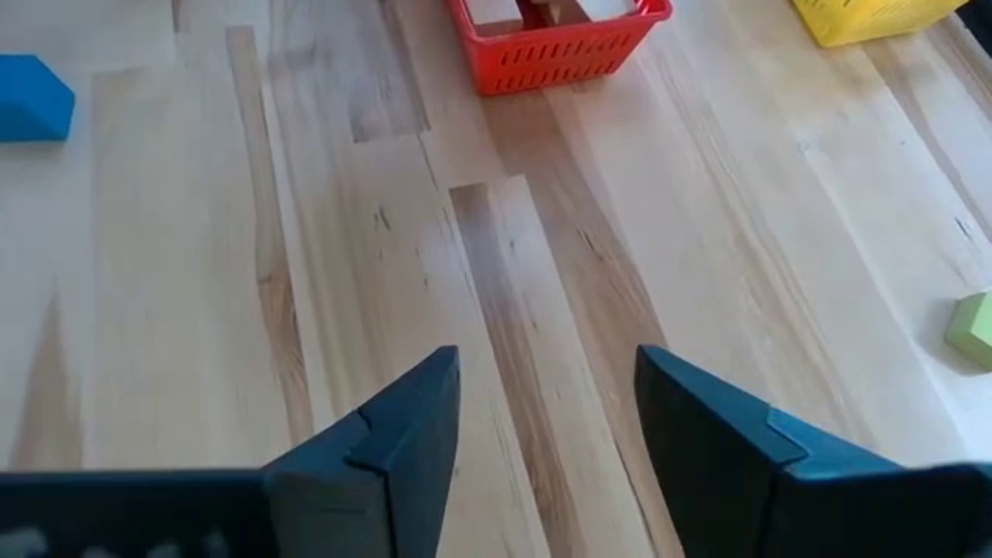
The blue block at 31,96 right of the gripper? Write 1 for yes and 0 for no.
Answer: 0
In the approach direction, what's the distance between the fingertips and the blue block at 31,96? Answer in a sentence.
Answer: Measured along the approach axis, the fingertips are short of the blue block at 31,96 by 0.163 metres.
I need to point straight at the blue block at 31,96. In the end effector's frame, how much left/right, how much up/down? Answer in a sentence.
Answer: The in-plane displacement from the gripper axis to the blue block at 31,96 amounts to 0.242 metres left and 0.053 metres up.
